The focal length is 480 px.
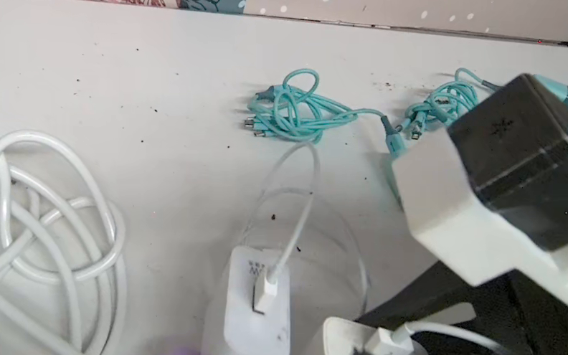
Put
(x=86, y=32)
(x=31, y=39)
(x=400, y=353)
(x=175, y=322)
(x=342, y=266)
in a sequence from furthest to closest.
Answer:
1. (x=86, y=32)
2. (x=31, y=39)
3. (x=342, y=266)
4. (x=175, y=322)
5. (x=400, y=353)

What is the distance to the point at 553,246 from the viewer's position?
154 mm

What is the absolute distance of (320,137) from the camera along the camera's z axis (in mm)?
462

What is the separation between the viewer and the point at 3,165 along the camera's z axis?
27.9cm

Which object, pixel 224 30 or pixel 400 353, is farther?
pixel 224 30

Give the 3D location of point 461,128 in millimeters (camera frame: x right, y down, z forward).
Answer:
(48, -15, 155)

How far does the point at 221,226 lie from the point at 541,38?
0.71 meters

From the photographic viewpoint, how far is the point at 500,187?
140 millimetres

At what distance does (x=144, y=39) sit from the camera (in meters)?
0.48

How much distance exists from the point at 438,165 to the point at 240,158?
26.7 cm

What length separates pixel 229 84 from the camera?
1.559ft

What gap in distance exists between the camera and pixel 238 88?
1.559 ft

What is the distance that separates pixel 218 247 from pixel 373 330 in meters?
0.14

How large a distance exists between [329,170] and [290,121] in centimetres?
5.1

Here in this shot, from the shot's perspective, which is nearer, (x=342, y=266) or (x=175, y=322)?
(x=175, y=322)

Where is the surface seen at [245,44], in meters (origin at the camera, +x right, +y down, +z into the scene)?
(-0.045, -0.142, 0.539)

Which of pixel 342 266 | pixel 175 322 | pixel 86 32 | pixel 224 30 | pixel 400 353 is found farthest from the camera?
pixel 224 30

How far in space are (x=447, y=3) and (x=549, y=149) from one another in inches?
26.78

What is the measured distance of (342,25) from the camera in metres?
0.70

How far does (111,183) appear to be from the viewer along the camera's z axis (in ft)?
1.12

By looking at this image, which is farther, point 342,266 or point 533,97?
point 342,266

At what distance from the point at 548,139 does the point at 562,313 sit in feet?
0.27

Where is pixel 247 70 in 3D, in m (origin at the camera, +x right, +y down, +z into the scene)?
(-0.040, -0.106, 0.504)
